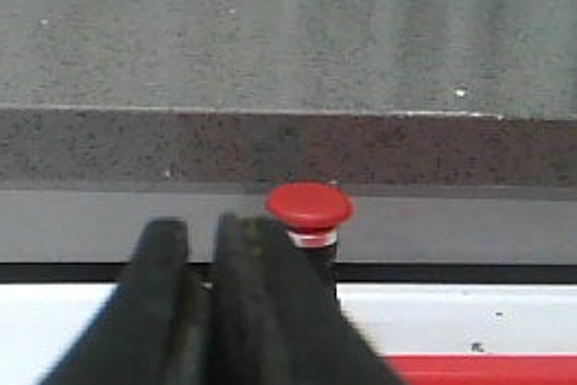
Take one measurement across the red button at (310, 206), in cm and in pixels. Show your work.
True size: about 3.8 cm
Endpoints: (267, 206), (352, 206)
Apparent size = 352 - 267 = 85 px
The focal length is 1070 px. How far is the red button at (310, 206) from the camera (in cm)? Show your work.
Distance = focal length * true size / apparent size = 1070 * 3.8 / 85 = 47.8 cm
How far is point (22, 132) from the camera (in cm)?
52.6
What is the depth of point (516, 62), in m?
0.625
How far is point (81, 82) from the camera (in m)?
0.558
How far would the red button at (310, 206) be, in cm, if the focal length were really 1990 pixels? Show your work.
Distance = focal length * true size / apparent size = 1990 * 3.8 / 85 = 89.0 cm
